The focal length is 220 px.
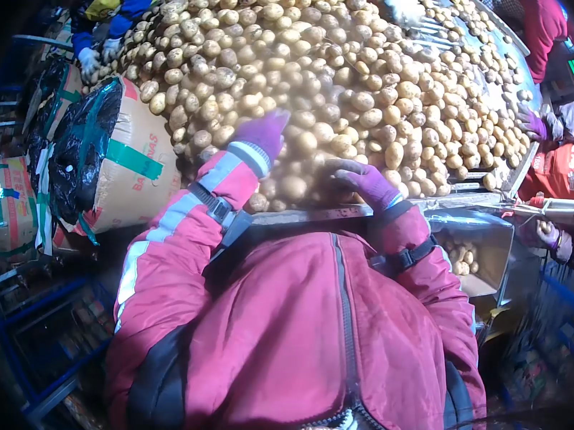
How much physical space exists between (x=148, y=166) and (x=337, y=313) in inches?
18.35

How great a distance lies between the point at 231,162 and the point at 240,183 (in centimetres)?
3.6

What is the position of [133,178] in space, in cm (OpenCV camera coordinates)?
(-32.8, -7.8, 38.5)

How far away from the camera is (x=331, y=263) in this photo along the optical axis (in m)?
0.252

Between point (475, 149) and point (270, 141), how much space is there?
1.733 ft

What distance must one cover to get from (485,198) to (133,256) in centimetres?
75.4

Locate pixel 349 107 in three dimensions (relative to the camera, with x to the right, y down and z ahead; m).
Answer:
(0.136, -0.241, 0.439)

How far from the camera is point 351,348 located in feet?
0.468

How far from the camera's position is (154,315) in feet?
0.602

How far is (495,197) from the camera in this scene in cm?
40.6

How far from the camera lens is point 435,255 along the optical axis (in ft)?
1.020

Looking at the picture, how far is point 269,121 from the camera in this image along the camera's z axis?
1.397ft

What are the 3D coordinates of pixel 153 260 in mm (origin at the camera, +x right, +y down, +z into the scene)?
(-168, 55, 235)

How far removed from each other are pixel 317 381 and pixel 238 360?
0.222 feet

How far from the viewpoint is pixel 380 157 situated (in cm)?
45.9

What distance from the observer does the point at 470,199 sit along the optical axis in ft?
1.387

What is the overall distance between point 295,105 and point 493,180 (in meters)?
0.592

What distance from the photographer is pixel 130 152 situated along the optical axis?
35.9 centimetres
